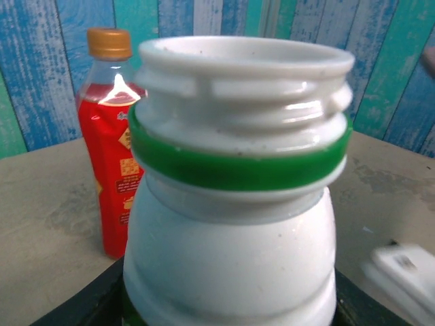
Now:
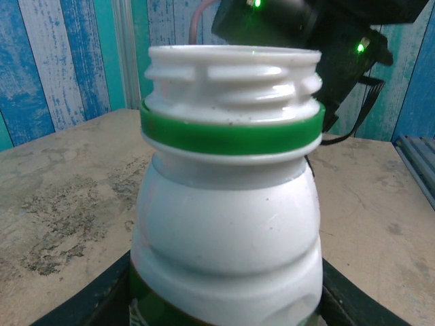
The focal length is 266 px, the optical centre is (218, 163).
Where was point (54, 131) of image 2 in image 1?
hidden
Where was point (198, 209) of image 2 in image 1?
moved
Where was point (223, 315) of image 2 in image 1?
out of view
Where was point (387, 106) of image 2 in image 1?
out of view
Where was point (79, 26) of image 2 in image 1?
[232, 14]
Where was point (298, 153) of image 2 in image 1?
moved
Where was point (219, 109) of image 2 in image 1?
moved
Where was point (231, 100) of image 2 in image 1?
moved
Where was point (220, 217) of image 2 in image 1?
moved
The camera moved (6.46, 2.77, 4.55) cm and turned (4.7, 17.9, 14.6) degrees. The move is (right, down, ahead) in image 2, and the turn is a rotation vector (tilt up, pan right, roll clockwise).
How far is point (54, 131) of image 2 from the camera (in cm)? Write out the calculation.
Same point in image 1: hidden, so can't triangulate
Depth: about 60.3 cm
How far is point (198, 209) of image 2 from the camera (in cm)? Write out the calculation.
Same point in image 1: it moved, so can't triangulate
Depth: about 6.1 cm
